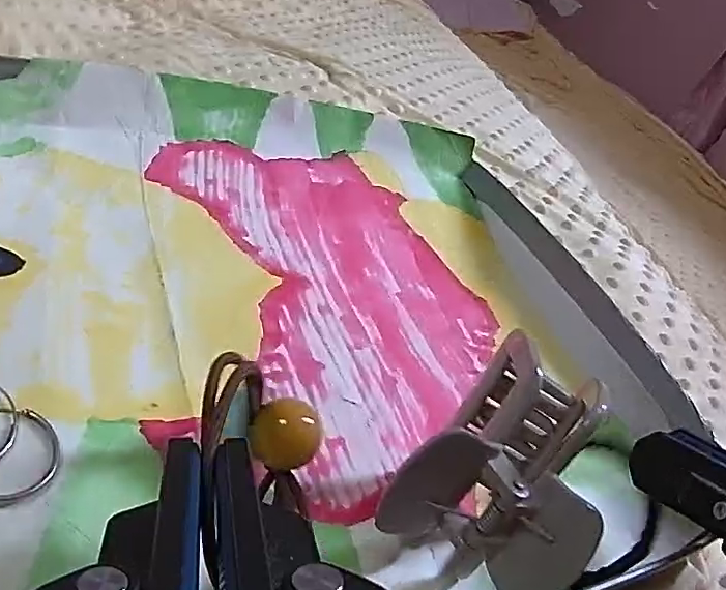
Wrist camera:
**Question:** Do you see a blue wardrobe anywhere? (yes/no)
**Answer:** no

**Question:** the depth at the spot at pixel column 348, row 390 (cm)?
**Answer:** 20.6

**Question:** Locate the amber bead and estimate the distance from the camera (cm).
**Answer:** column 284, row 430, 14.1 cm

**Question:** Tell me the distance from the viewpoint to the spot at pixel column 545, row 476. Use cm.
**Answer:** 13.7

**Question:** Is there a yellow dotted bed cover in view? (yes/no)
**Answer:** yes

